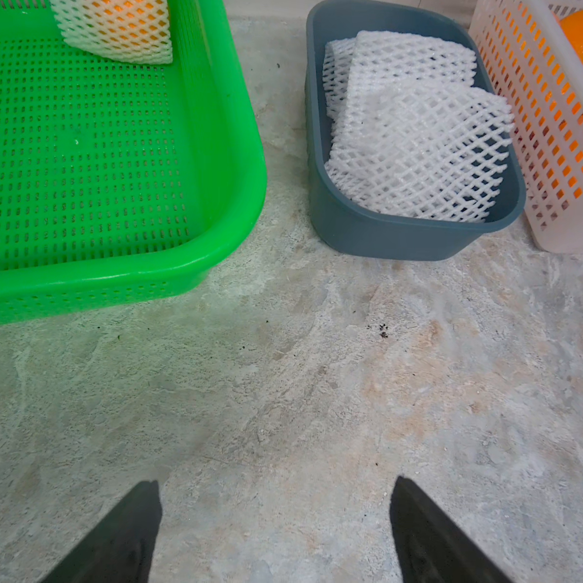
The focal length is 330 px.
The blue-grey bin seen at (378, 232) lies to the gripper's right.
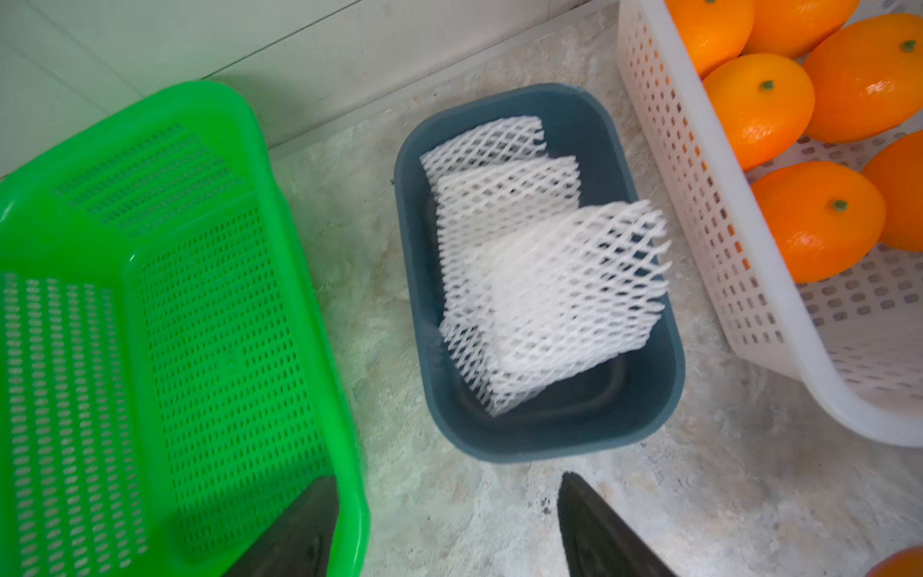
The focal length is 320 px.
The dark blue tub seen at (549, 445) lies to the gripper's right.
